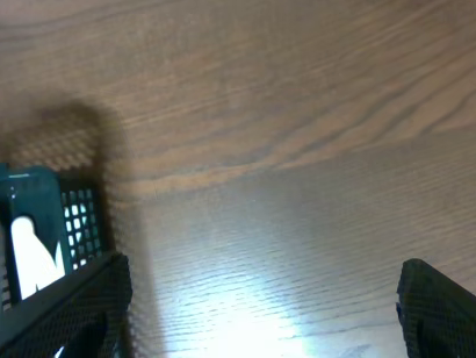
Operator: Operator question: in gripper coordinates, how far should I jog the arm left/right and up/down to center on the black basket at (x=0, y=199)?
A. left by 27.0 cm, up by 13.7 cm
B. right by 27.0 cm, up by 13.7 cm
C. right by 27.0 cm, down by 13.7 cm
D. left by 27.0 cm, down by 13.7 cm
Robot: D
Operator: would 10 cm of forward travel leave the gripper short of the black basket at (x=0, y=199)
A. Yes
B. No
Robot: A
